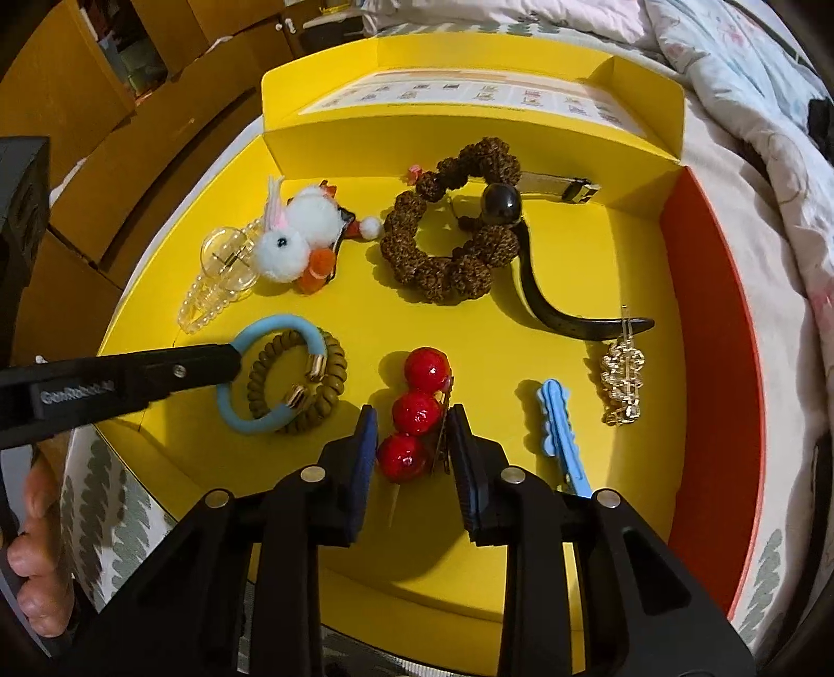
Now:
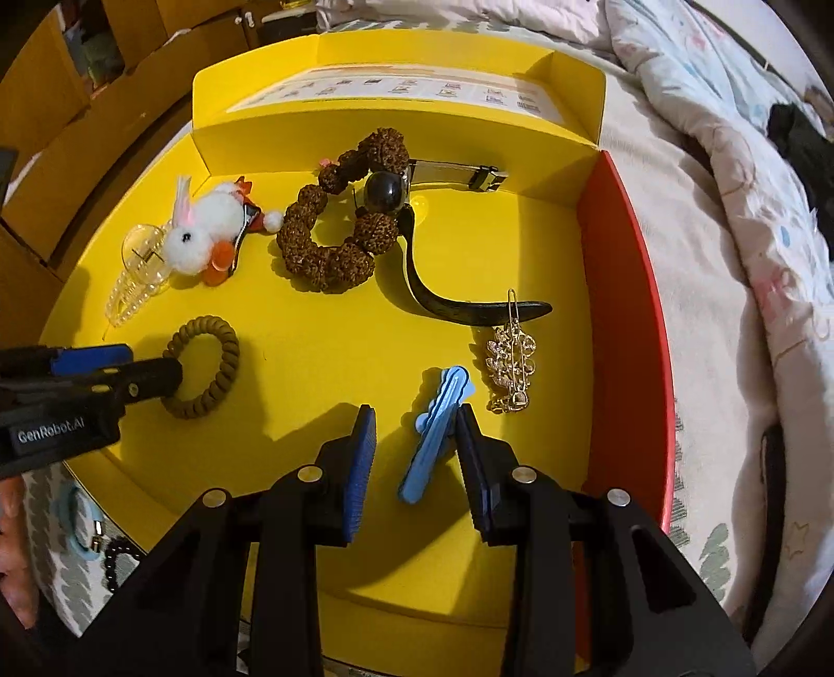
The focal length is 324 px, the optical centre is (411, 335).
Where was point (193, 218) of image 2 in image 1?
[287, 222]
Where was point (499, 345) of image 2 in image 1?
[613, 360]
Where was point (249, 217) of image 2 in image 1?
[344, 223]
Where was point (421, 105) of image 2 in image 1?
[513, 114]
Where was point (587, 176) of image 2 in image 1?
[670, 190]
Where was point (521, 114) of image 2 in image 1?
[607, 126]
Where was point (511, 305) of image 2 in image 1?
[625, 321]
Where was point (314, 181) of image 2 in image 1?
[409, 188]
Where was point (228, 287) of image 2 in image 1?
[324, 295]
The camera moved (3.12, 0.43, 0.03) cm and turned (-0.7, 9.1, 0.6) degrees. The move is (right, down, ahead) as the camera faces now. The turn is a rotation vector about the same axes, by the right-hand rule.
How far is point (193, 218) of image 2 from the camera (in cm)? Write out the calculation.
In image 1: (287, 222)
Lens distortion: too large to triangulate
Depth by eye ≈ 13.6 cm
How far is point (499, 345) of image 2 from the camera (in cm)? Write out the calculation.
In image 1: (613, 360)
Lens distortion: too large to triangulate
Depth by eye ≈ 13.4 cm
